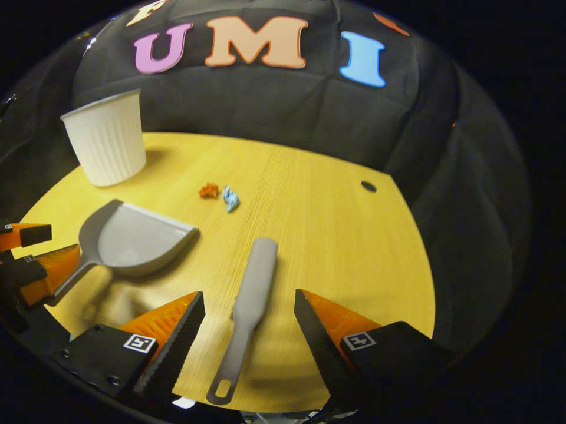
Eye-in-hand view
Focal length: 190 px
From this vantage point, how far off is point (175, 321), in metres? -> 0.084 metres
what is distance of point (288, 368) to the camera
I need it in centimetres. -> 14.7 centimetres
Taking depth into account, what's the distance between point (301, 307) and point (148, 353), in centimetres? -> 11.5 centimetres
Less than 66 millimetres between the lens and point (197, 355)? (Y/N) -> N
